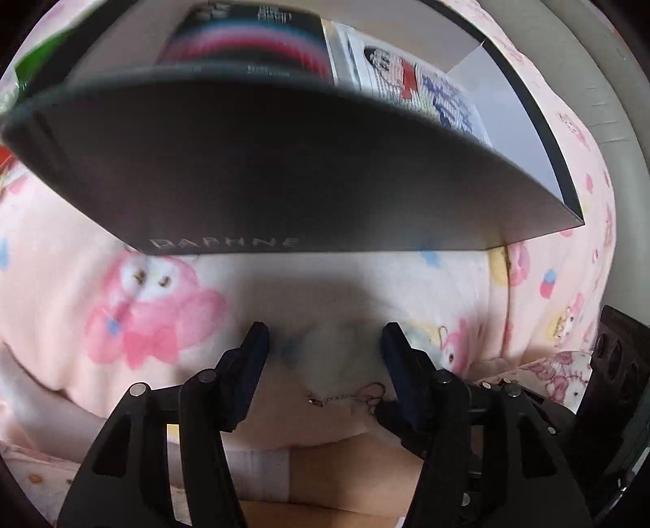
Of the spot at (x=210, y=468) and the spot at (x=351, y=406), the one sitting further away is the spot at (x=351, y=406).
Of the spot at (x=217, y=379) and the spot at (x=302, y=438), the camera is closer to the spot at (x=217, y=379).
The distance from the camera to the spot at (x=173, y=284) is 13.3 centimeters.
